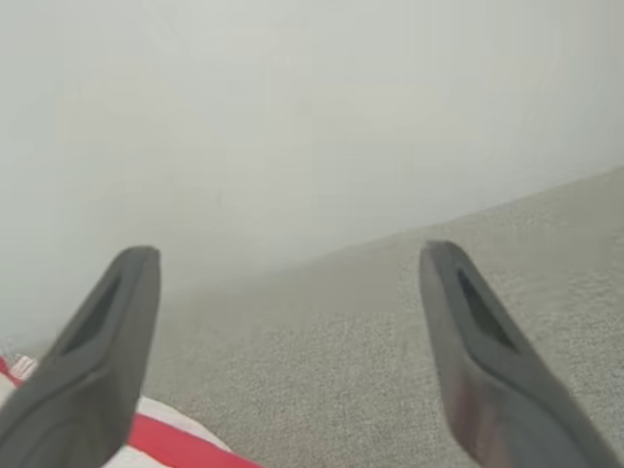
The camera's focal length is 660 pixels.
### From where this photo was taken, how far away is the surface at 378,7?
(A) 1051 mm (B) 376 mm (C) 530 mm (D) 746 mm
C

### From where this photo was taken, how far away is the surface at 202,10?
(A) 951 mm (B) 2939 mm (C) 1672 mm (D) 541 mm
D

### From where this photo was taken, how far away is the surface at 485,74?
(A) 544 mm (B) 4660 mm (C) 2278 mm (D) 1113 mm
A

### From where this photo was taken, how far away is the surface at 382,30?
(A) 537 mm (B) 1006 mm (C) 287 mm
A

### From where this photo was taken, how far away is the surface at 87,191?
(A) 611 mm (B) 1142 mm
A

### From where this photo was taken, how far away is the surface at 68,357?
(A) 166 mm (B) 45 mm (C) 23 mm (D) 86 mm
D

